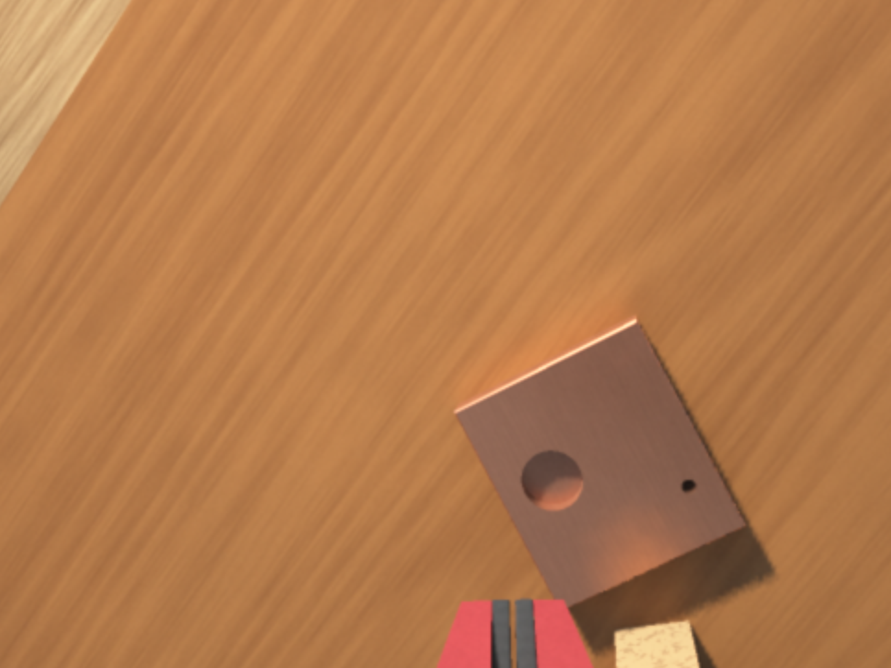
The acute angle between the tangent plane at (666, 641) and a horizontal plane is 90 deg.
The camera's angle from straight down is 13 deg.
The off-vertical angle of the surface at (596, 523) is 90 deg.
